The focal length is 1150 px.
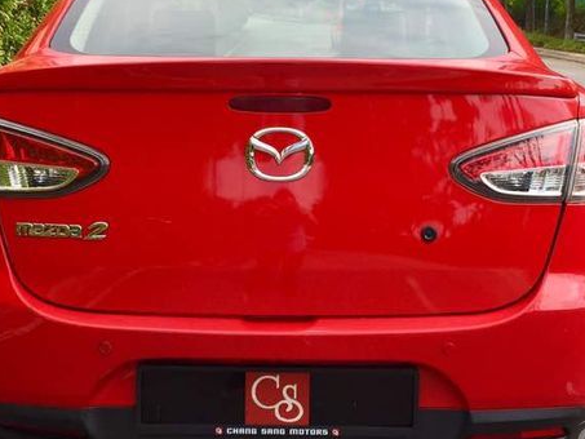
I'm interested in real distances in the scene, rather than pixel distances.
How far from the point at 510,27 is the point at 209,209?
3.78ft

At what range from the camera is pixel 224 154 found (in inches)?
100

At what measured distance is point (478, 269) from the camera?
8.52ft

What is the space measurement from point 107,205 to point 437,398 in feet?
2.80

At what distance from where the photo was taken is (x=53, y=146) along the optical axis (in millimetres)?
2588

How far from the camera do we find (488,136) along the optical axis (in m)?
2.59

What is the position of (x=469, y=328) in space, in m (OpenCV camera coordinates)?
(0.39, 0.24, 2.58)

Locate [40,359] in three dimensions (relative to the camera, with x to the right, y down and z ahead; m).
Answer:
(-0.57, 0.32, 2.62)

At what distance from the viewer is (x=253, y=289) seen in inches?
101

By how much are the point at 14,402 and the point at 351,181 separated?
3.04 feet

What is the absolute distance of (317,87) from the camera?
2.55 meters

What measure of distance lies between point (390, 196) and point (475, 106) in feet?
0.94

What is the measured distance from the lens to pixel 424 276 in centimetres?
258

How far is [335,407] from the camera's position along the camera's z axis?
2622mm

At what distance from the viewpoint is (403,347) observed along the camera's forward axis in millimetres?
2565

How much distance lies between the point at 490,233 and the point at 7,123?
1.13 meters

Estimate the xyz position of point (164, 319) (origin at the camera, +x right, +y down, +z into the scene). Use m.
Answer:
(-0.29, 0.22, 2.59)

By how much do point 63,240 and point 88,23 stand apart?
0.83 meters
